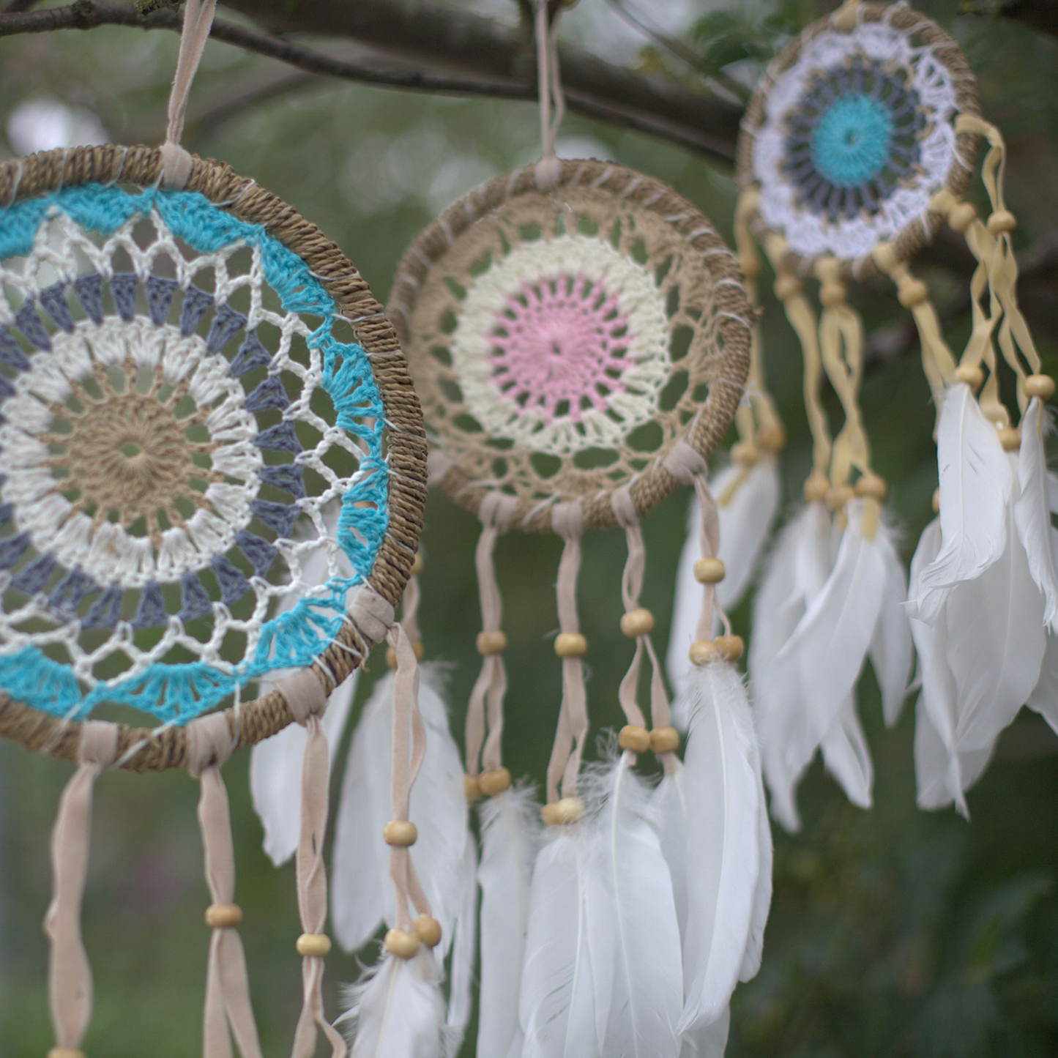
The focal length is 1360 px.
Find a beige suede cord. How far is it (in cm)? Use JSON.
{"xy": [73, 889], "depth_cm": 44.1}
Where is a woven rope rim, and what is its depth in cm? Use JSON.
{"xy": [711, 263], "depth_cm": 55.4}
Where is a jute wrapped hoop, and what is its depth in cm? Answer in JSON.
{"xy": [606, 294], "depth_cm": 57.2}
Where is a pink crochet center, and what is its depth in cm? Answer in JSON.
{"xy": [560, 347], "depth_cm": 57.5}
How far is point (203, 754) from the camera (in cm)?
46.1
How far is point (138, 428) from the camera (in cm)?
47.7
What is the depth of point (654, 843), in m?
0.518
